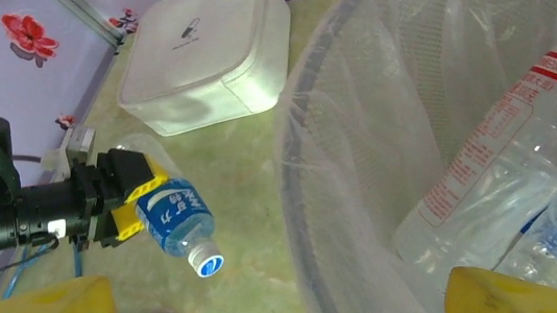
Q: Do you know how far the fingertips are from the binned bottle at 518,143?
A) 0.181 m
B) 0.380 m
A: A) 0.181 m
